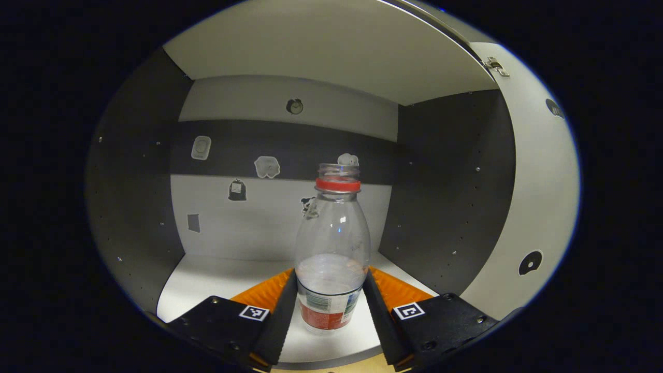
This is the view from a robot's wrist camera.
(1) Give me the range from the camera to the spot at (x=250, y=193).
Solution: approximately 27.7 centimeters
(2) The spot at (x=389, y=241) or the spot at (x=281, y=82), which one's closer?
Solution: the spot at (x=281, y=82)
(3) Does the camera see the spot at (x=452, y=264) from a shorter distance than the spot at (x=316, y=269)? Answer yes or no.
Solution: no
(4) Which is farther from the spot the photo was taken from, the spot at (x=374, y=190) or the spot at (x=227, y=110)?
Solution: the spot at (x=374, y=190)
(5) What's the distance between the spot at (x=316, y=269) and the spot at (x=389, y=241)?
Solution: approximately 33.0 centimeters
